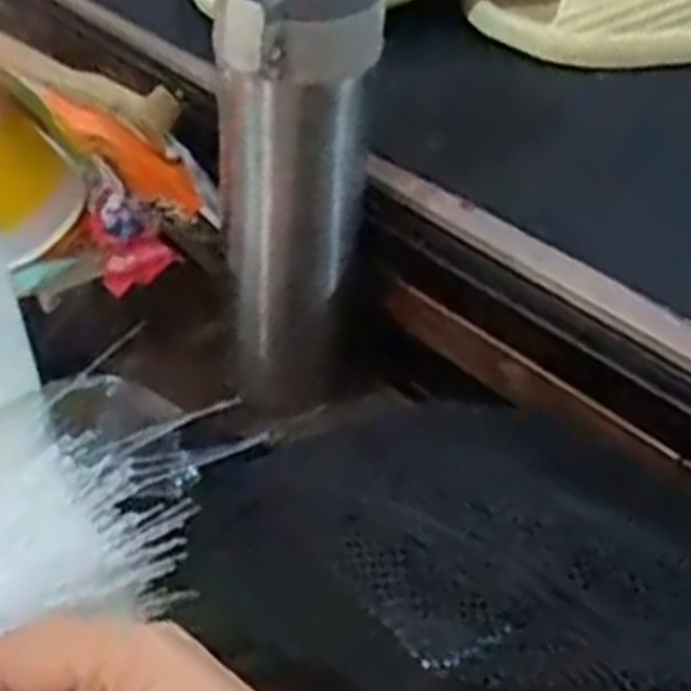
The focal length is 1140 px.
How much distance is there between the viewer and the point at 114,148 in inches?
18.80

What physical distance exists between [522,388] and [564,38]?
18.1 cm

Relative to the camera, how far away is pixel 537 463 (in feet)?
1.416

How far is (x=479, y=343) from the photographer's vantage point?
524mm

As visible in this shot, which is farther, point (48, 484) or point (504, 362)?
point (504, 362)

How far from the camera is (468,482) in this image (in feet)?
1.393

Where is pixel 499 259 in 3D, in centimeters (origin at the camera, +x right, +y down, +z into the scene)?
(6.5, -3.6, 49.2)

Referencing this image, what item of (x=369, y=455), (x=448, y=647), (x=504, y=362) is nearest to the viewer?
(x=448, y=647)

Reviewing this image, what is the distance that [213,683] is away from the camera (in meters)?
0.343

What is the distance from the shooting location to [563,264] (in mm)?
475

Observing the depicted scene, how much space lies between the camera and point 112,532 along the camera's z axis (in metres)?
0.456

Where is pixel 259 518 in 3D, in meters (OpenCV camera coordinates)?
(-0.034, 0.068, 0.446)

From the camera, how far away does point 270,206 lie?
491 mm

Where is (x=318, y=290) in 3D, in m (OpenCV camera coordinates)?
(-0.013, -0.025, 0.525)

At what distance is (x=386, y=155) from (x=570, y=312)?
11.6 cm

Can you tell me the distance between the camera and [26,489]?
1.478 ft

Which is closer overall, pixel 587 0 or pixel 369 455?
pixel 369 455

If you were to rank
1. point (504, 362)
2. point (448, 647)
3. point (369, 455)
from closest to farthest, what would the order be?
point (448, 647) < point (369, 455) < point (504, 362)

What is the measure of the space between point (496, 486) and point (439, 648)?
6.5 centimetres

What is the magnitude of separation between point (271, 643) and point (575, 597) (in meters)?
0.120

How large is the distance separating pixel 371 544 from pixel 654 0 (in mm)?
312

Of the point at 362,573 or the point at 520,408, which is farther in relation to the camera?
the point at 520,408

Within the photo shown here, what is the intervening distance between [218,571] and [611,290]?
0.193 m
